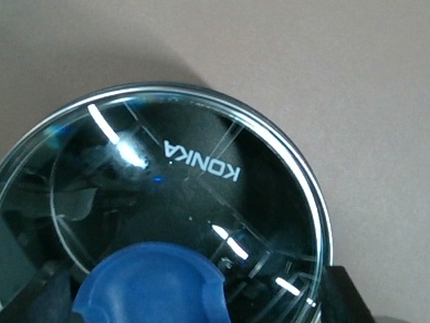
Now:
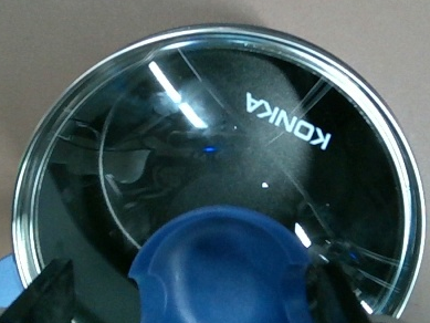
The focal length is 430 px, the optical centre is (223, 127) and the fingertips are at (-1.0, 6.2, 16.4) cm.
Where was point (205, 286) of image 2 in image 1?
[142, 311]
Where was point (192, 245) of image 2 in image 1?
[126, 277]
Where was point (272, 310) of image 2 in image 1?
out of view
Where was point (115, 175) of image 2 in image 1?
[66, 214]
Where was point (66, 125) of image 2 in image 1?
[16, 175]
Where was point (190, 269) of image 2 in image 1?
[127, 298]
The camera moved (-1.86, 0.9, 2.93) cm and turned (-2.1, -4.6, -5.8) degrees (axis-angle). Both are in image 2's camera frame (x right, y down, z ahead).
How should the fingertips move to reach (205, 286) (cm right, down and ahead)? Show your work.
Same point in image 1: (142, 311)
Lens distortion: small
With the camera's turn undone = (142, 311) rotated by (2.1, 4.6, 5.8) degrees = (161, 283)
Disparity in x = 161 - 205 = -44 px
Pixels from centre = 161 - 223 = -62 px
Depth = (focal length * move right - pixels from centre * move ahead) / disparity = (430 * (-1.86) - (-62) * 2.93) / (-44) = (-799.8 - (-181.66)) / (-44) = -618.14 / (-44) = 14.0 cm
Right of the camera = (x - centre x) * depth / focal length = (205 - 223) * 14.0 / 430 = -0.6 cm
Down from the camera = (y - centre y) * depth / focal length = (286 - 127) * 14.0 / 430 = 5.2 cm
From the fingertips = (right, down, depth) - fingertips = (-0.6, 5.2, 14.0) - (-1.0, 6.2, 16.4) = (0.4, -1.0, -2.4) cm
Between the fingers? maybe
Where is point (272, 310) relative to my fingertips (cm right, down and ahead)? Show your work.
Same point in image 1: out of view, so can't triangulate
Depth: about 14.7 cm
Right of the camera = (x - centre x) * depth / focal length = (272 - 223) * 14.7 / 430 = 1.7 cm
Down from the camera = (y - centre y) * depth / focal length = (310 - 127) * 14.7 / 430 = 6.3 cm
From the fingertips = (right, down, depth) - fingertips = (1.7, 6.3, 14.7) - (-1.0, 6.2, 16.4) = (2.7, 0.1, -1.7) cm
Between the fingers? maybe
